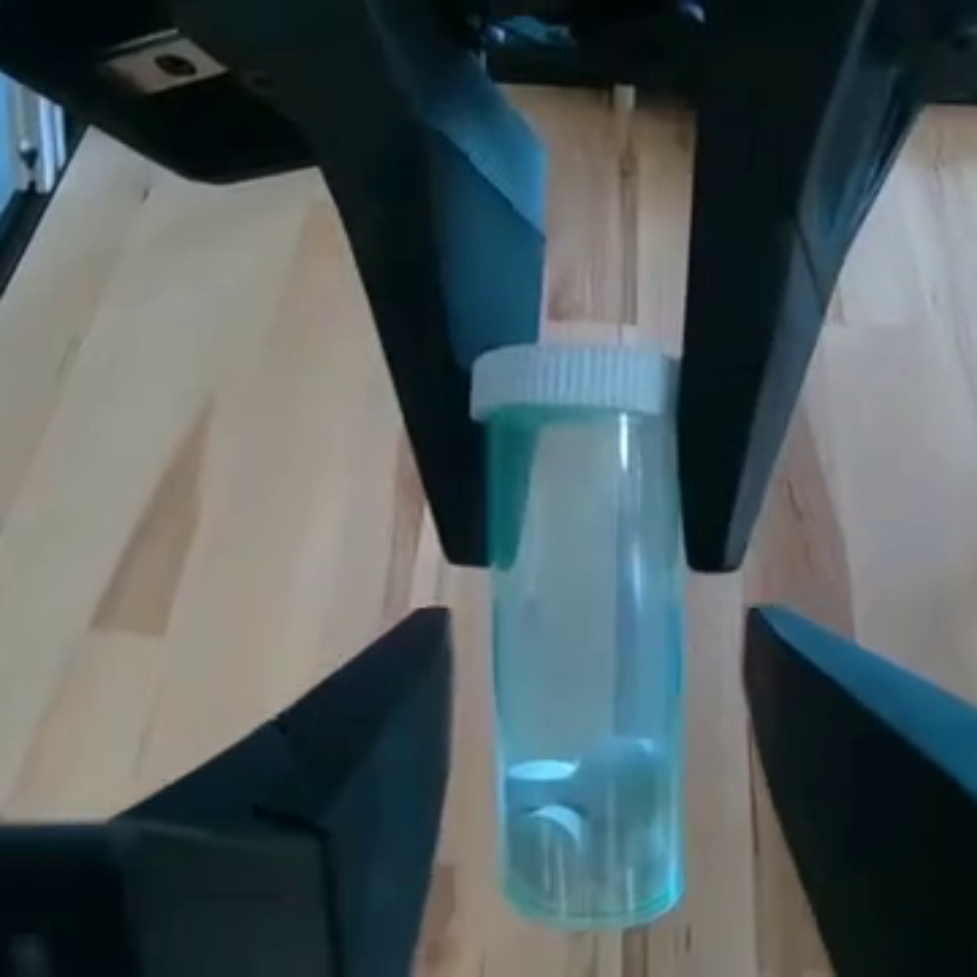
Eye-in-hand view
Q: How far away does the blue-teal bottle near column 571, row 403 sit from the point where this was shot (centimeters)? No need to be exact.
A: That's 10 centimeters.
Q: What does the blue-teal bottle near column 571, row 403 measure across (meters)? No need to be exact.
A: Close to 0.02 meters.
